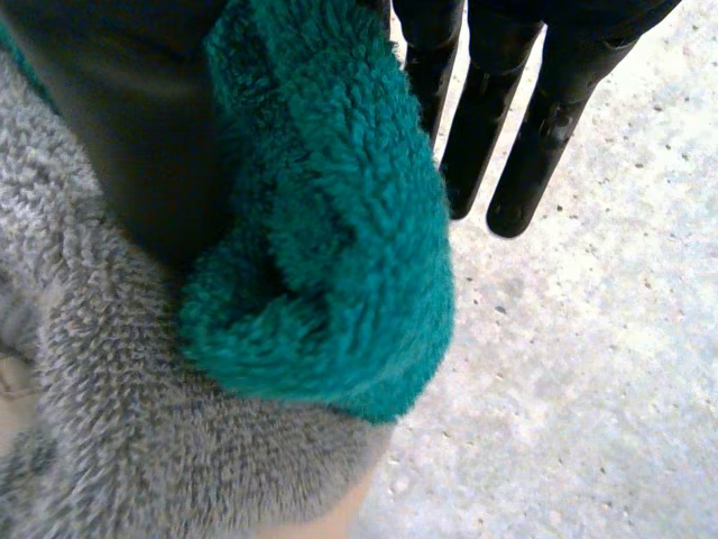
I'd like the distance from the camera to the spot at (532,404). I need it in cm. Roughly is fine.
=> 53 cm.
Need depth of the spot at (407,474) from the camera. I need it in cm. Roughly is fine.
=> 54 cm.
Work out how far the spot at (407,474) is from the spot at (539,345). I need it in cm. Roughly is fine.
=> 23 cm.
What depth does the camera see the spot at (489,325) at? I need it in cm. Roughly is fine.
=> 54 cm.
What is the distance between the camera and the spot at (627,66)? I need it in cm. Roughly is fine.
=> 53 cm.
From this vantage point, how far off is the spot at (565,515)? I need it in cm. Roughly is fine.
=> 53 cm.
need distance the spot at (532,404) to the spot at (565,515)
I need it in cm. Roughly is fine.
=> 14 cm.
